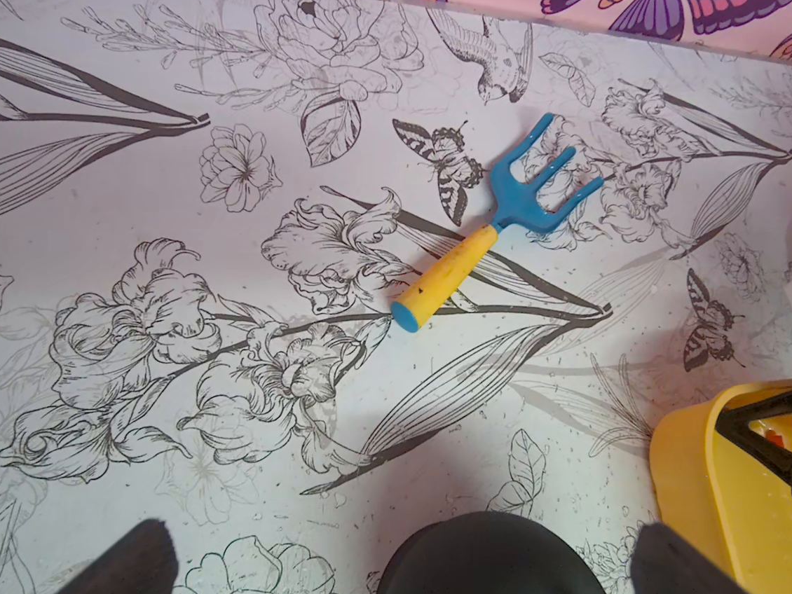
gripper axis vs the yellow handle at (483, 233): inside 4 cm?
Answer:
No
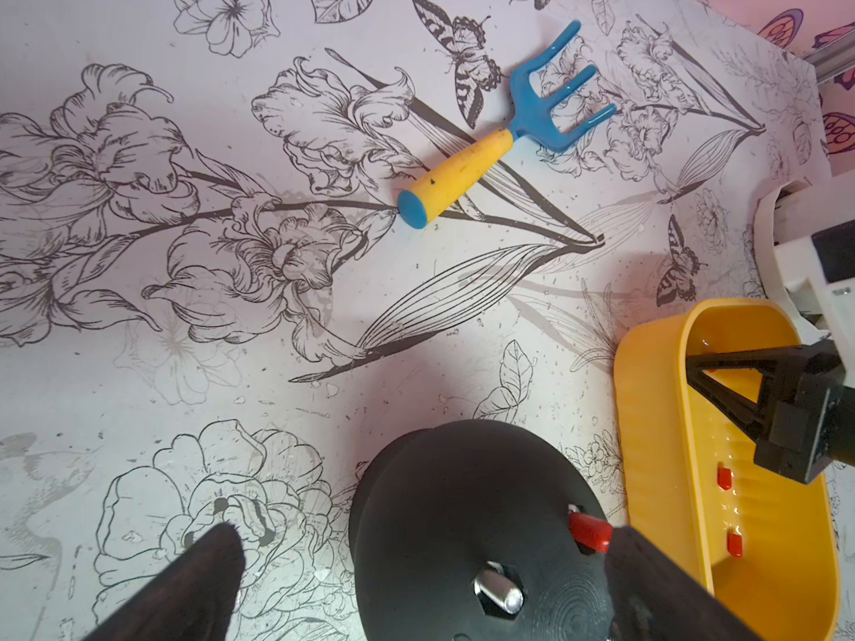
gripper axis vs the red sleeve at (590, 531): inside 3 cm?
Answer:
No
